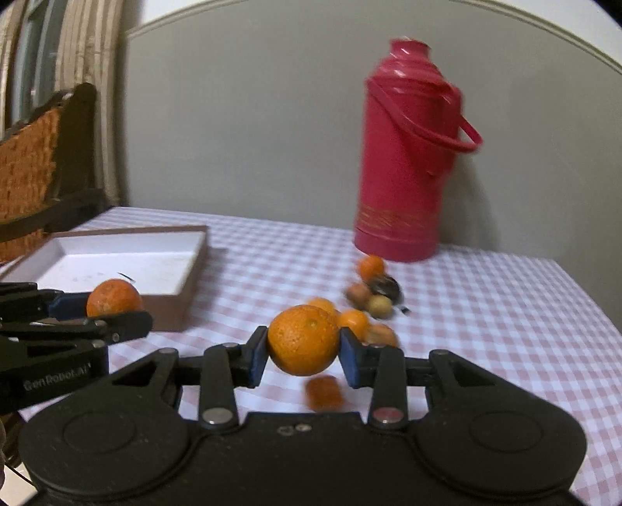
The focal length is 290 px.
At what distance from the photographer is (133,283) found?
35.3cm

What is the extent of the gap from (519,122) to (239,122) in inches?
23.85

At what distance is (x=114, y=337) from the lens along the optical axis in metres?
0.14

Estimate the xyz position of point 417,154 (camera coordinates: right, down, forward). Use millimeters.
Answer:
(165, -158, 376)

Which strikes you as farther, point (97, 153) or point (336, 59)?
point (97, 153)

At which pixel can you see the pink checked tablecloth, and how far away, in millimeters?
(505, 331), 284 millimeters

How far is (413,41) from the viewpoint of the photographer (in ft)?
1.10

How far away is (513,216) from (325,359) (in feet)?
1.91

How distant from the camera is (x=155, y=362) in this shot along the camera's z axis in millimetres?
80

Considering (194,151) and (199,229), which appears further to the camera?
(194,151)

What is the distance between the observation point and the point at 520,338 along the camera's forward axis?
26.8 centimetres

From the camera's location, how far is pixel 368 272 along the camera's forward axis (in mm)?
369

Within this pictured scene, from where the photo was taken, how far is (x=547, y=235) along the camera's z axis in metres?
0.47

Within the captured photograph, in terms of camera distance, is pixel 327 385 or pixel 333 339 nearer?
pixel 333 339

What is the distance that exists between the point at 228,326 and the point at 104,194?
27.80 inches

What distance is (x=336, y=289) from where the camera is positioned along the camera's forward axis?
14.65 inches

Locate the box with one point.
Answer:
[124, 257]

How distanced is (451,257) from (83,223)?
0.85 m

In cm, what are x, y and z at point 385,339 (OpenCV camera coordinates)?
(7.2, 6.6, 24.1)
